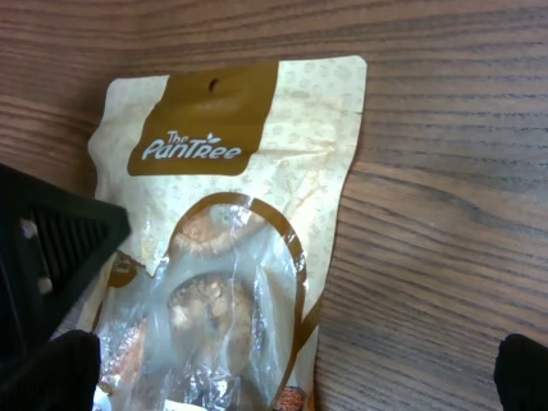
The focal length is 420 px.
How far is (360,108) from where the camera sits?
0.181 metres

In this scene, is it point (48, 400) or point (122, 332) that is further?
point (122, 332)

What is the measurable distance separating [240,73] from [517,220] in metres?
0.146

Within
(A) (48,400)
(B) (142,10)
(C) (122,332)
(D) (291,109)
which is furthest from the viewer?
(B) (142,10)

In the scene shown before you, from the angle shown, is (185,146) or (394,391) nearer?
(394,391)

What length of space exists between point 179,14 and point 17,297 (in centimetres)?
17.1

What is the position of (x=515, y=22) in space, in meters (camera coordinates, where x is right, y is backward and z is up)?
(0.098, -0.160, 0.074)

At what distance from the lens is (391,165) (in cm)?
18.0

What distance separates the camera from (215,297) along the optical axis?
0.615ft

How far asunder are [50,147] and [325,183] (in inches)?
7.63

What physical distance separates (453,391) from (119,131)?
0.203 m

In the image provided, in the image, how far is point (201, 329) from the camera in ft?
0.612

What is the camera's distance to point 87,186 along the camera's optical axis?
0.854ft

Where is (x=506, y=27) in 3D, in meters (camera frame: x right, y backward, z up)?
(0.095, -0.162, 0.073)

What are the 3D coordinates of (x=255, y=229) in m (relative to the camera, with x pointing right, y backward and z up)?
(-0.008, -0.183, -0.011)

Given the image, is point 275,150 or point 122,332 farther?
point 122,332

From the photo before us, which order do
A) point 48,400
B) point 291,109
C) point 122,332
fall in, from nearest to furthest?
point 48,400 < point 291,109 < point 122,332

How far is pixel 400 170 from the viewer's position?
17.8 cm

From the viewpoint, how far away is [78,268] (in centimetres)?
17.2

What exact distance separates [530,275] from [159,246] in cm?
16.3

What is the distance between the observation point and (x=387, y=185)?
181 millimetres

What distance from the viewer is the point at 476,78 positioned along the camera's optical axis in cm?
16.6

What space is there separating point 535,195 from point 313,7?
0.434 feet
